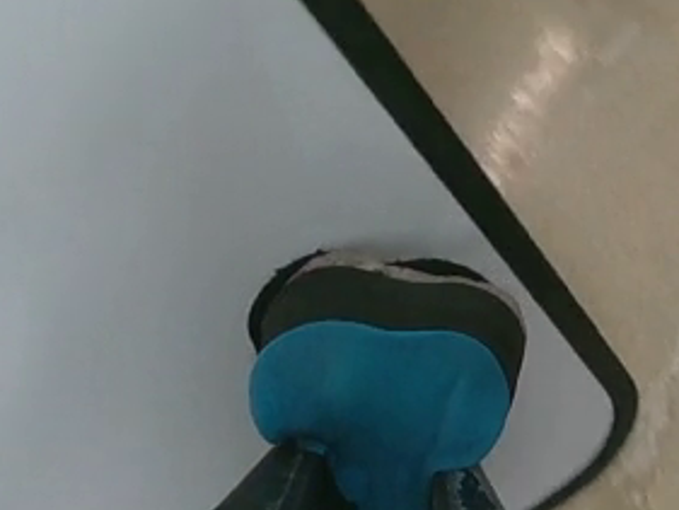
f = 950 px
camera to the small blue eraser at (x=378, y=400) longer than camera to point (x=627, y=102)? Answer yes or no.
no
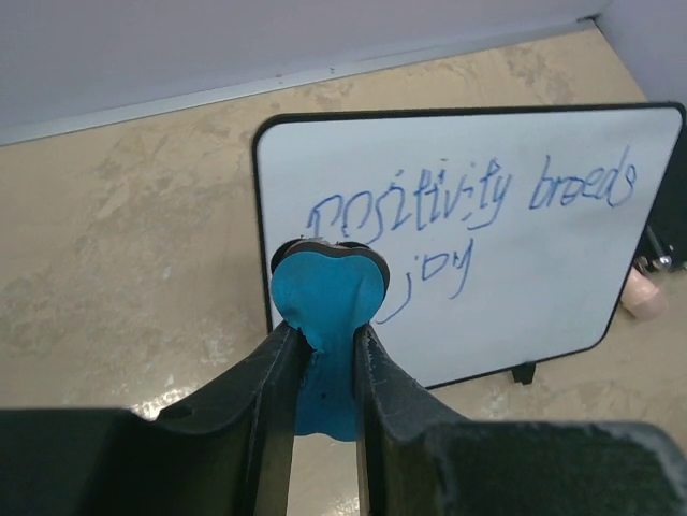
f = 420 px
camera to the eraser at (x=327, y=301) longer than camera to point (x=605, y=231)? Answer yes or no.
no
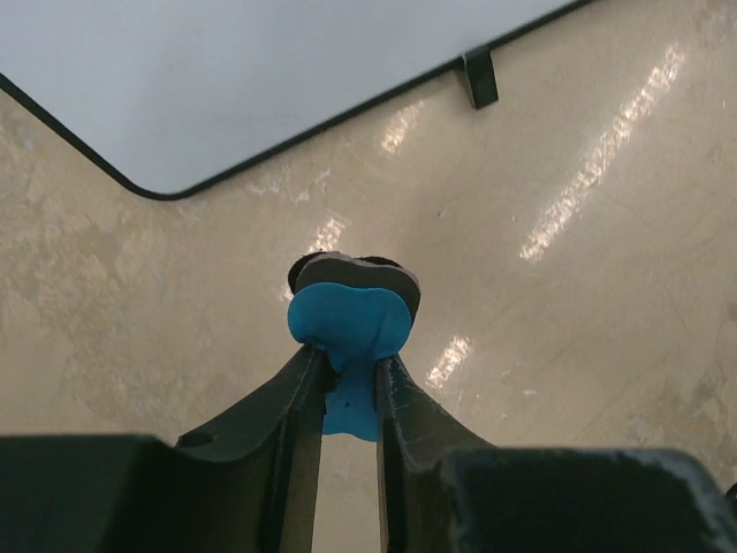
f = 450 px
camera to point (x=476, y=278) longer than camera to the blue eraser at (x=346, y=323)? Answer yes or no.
yes
